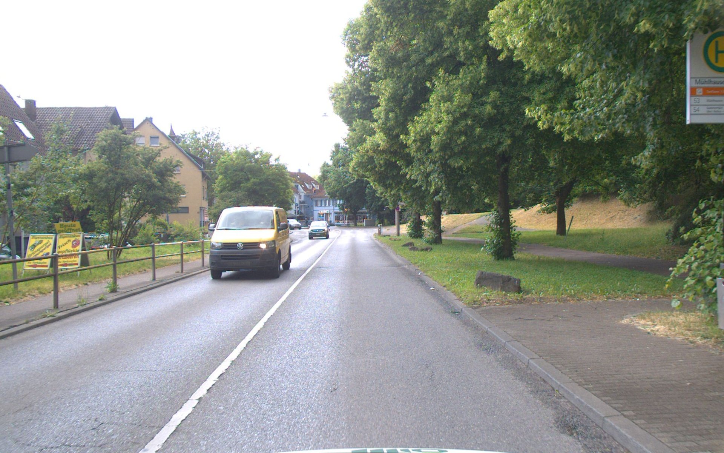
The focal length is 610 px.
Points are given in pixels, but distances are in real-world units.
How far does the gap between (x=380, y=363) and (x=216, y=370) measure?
1759 mm

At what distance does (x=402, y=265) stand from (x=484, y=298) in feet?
33.7

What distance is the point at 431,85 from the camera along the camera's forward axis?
19251mm

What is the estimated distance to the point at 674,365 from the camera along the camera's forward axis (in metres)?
6.13

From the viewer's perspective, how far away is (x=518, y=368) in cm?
664

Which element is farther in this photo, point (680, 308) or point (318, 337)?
point (680, 308)

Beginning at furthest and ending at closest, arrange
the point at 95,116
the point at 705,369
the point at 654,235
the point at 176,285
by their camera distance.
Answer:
the point at 95,116 → the point at 654,235 → the point at 176,285 → the point at 705,369

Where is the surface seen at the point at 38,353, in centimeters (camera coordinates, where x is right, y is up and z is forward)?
(-398, -150, 735)

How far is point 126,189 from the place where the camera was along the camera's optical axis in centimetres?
2146

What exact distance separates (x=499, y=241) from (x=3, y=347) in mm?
15538

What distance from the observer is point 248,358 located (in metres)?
6.95

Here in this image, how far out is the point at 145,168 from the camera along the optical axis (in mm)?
21346

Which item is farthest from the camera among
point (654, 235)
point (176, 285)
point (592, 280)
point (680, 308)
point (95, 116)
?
point (95, 116)

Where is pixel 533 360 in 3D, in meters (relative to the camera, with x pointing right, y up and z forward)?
(1.82, -1.44, 6.70)

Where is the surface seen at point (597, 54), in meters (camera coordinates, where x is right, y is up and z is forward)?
(2.92, 2.04, 7.73)

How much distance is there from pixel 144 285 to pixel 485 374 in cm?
1029

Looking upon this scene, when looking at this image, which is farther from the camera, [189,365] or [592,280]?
[592,280]

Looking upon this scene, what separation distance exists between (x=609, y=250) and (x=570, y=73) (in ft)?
63.9

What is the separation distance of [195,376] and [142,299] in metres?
6.98

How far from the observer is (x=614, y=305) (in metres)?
10.1

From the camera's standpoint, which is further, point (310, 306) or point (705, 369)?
point (310, 306)

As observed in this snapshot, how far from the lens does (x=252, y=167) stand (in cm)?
4918

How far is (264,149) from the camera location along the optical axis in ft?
166
